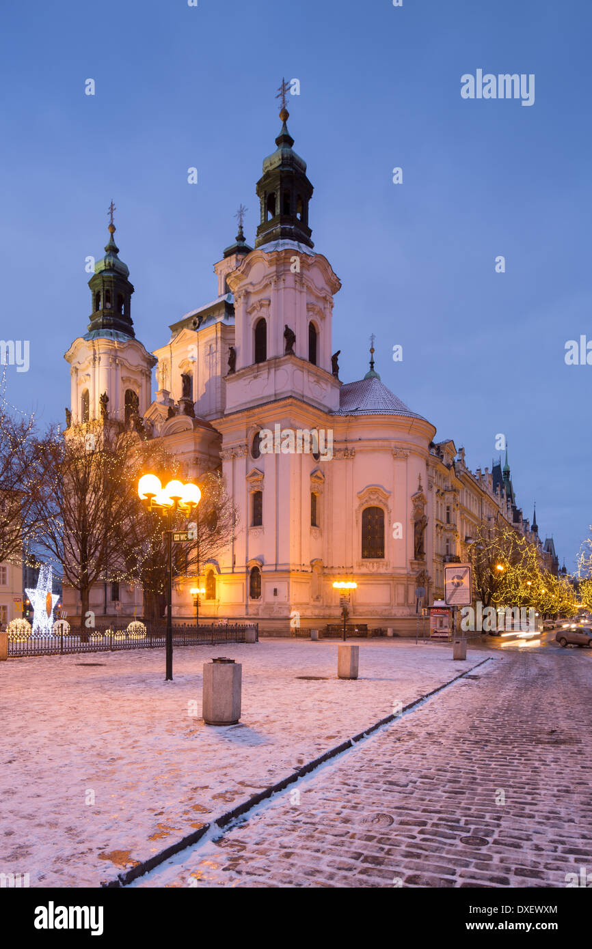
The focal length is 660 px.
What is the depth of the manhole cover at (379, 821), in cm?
566.0
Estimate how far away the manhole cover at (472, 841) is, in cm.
525.4
